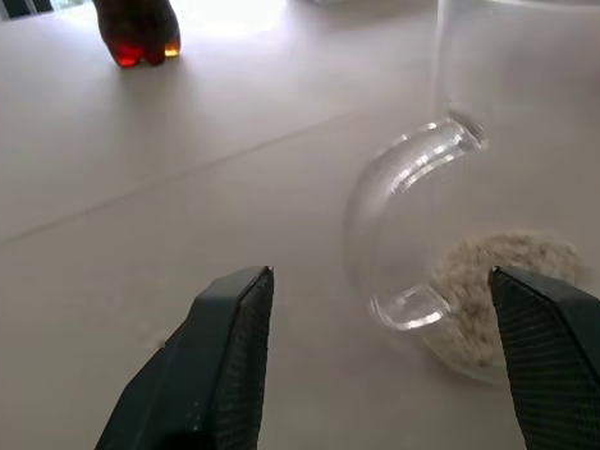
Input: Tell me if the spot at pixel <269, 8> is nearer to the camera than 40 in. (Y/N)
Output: Y
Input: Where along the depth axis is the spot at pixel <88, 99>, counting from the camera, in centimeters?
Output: 38.9 cm
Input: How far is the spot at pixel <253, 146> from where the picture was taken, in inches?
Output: 11.8 in
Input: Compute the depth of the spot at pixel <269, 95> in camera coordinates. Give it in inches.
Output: 14.0 in
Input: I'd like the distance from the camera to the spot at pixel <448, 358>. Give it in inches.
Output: 6.3 in
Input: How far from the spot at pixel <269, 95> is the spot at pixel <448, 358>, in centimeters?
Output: 24.3 cm
